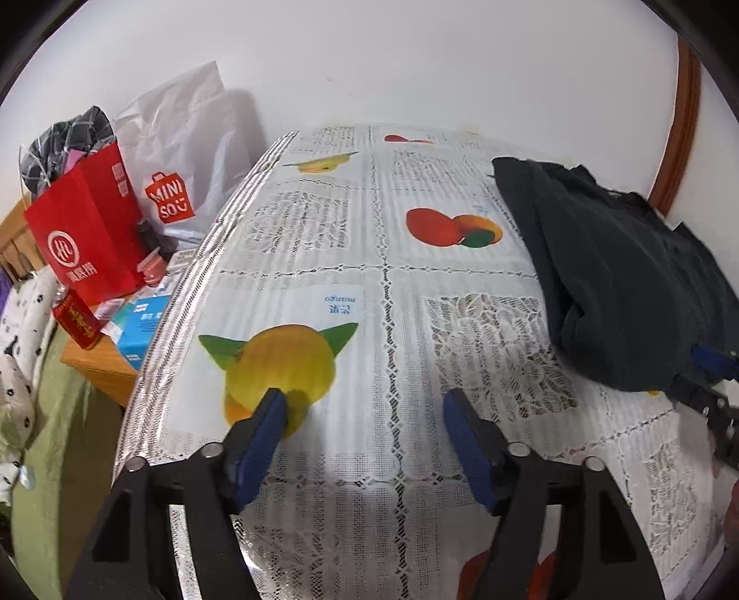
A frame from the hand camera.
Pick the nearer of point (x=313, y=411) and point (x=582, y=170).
point (x=313, y=411)
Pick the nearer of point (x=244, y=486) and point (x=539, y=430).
point (x=244, y=486)
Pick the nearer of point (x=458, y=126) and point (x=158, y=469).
point (x=158, y=469)
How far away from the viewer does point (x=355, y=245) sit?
approx. 187 mm
